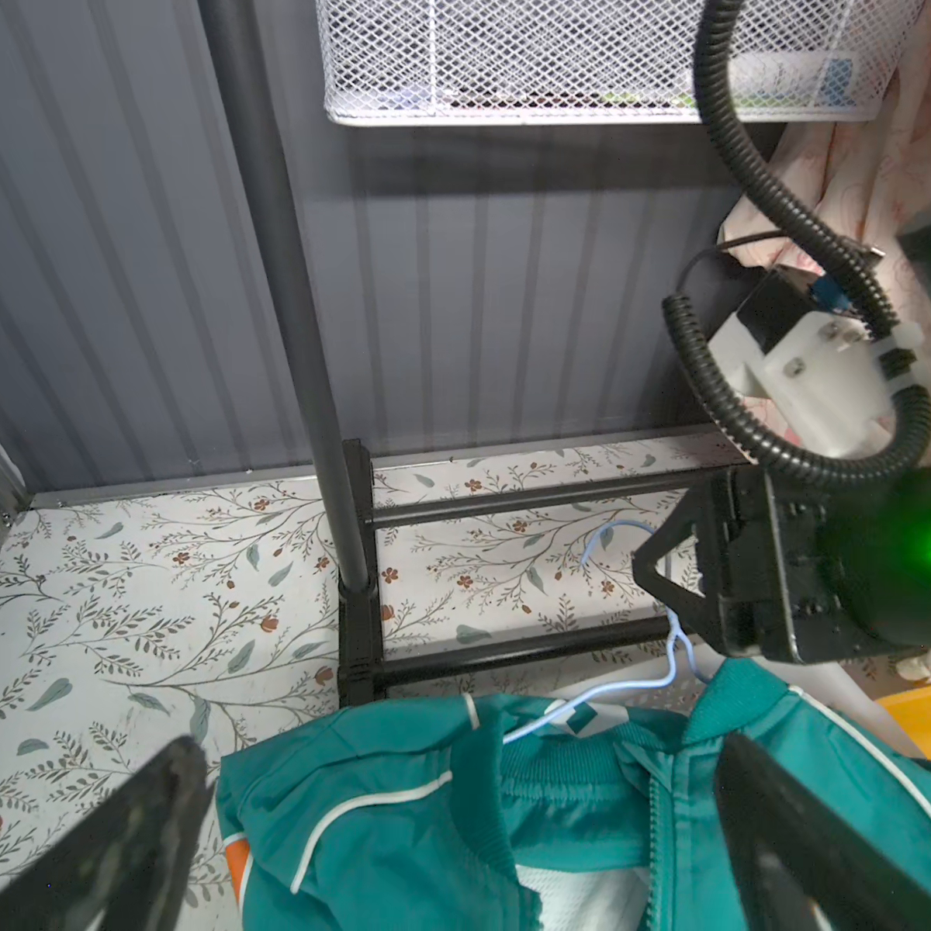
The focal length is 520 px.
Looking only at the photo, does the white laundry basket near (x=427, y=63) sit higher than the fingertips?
Yes.
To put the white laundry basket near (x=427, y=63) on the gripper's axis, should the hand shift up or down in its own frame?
Go up.
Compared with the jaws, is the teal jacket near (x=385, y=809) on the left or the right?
Pretty sure it's left.
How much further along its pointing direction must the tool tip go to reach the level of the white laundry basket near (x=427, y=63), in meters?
0.317 m along the approach axis.
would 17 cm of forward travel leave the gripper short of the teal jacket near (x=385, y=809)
No
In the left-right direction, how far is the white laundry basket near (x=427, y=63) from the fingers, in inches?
Best guess: 0.7 in to the left.
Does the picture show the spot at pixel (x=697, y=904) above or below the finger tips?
In the picture, the spot at pixel (x=697, y=904) is below the finger tips.
